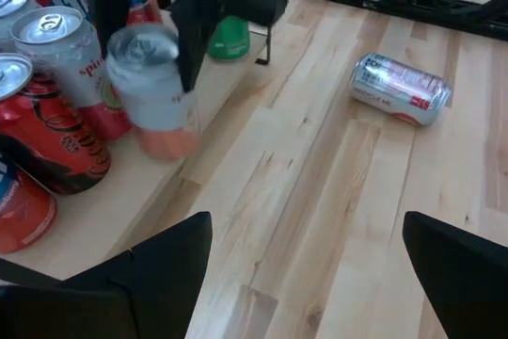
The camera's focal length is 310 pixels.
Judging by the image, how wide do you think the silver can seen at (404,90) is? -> About 6.4 centimeters, judging by the image.
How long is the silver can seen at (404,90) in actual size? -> It's 12.1 centimeters long.
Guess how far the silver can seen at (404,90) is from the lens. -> Depth: 39.0 centimeters.
